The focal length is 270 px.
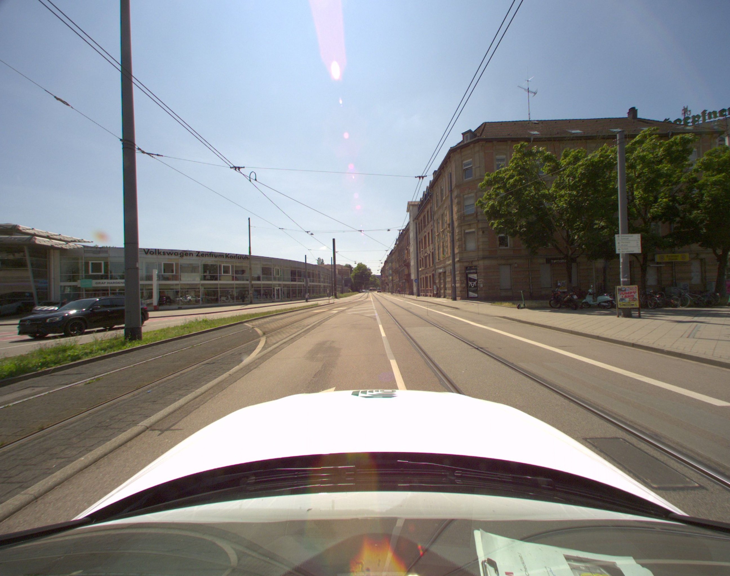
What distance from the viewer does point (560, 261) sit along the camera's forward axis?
85.6 ft

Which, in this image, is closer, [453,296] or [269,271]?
[453,296]

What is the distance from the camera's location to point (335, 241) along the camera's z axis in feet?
193

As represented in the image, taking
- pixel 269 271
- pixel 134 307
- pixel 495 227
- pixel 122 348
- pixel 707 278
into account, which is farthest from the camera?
pixel 269 271

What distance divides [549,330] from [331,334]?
294 inches

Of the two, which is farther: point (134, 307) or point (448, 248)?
point (448, 248)

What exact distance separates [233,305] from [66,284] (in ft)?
54.4

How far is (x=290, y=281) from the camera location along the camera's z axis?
4833 centimetres

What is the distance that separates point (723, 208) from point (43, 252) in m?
59.0

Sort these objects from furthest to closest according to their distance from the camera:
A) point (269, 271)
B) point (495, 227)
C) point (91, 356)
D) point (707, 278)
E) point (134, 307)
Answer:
point (269, 271) → point (707, 278) → point (495, 227) → point (134, 307) → point (91, 356)

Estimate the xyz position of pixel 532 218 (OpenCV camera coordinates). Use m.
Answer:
(11.57, -4.80, 19.44)

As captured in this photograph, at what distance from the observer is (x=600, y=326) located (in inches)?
360

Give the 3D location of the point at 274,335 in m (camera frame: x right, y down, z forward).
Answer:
(-3.33, 1.68, 9.52)

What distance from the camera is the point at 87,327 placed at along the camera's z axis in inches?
474

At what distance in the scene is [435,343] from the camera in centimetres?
755

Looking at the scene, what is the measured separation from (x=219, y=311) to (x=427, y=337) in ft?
84.1

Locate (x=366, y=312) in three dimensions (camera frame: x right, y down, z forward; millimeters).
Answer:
(-246, 1734, 18465)

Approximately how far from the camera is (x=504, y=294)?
26.2 m

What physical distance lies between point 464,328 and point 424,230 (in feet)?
122

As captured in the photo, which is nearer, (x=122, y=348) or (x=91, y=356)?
(x=91, y=356)

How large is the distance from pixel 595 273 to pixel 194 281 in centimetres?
4503

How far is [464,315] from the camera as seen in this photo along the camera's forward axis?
1483 cm

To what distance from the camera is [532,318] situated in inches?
469
